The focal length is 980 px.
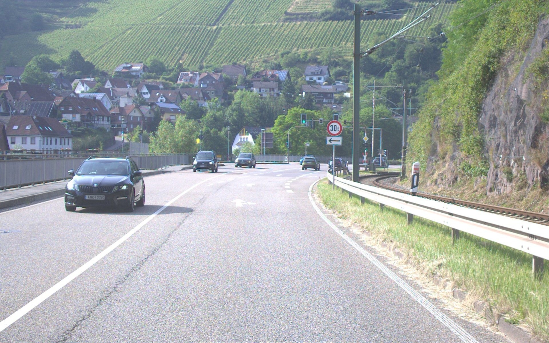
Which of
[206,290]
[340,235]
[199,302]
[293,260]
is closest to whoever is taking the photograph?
[199,302]

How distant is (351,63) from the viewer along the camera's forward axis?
119ft

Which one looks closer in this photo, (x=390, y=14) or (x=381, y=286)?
(x=381, y=286)

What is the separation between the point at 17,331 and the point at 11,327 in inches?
7.5

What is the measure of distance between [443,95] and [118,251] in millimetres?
48009

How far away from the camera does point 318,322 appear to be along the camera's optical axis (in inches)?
355

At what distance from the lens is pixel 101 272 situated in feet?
41.8

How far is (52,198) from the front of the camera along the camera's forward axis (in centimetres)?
3187

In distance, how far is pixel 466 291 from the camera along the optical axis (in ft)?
33.2

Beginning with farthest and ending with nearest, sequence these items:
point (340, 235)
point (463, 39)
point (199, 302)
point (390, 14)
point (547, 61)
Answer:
point (463, 39) > point (390, 14) > point (547, 61) > point (340, 235) > point (199, 302)

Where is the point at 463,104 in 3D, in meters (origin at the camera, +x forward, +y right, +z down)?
(53.38, 10.38, -3.43)

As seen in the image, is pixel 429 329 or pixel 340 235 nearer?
pixel 429 329

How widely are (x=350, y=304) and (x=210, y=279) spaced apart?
251cm

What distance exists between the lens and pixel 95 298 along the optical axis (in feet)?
34.4

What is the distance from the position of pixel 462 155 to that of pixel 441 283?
139 feet

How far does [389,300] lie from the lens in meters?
10.3

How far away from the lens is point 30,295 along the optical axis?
1074cm

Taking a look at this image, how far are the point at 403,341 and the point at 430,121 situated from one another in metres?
54.6

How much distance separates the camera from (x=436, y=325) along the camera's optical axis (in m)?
8.84

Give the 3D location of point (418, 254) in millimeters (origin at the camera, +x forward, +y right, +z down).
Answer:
(13830, 2058, 1212)

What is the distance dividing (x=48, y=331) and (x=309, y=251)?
7559 mm

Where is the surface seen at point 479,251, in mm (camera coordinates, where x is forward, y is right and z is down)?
(12471, 2630, 1056)

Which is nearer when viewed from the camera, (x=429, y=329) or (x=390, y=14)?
(x=429, y=329)
